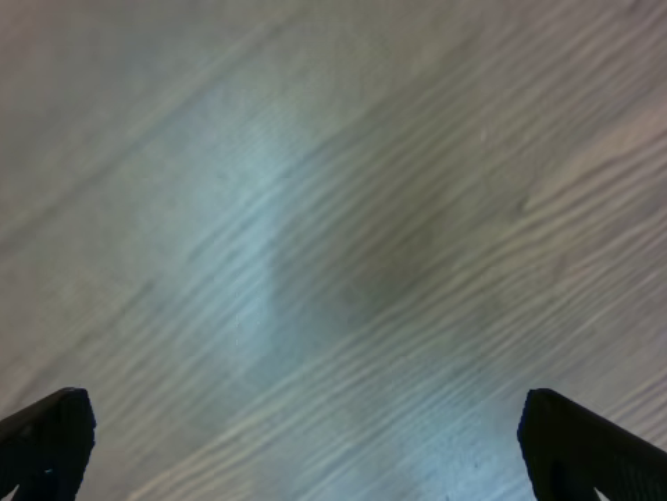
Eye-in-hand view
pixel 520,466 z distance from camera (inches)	13.6
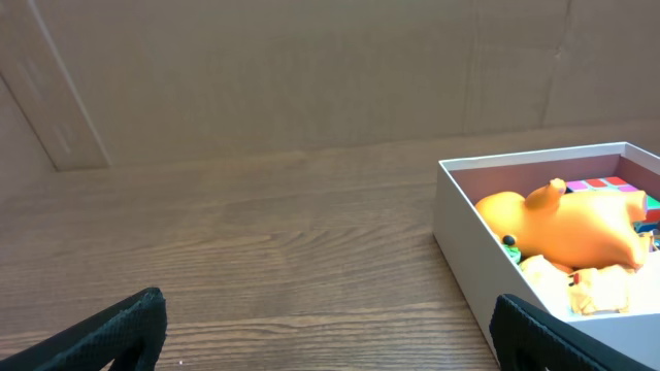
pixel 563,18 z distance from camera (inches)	20.0
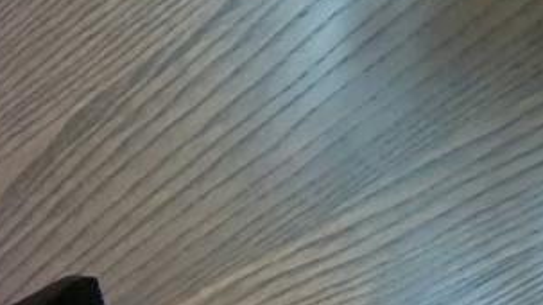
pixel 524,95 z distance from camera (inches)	10.4
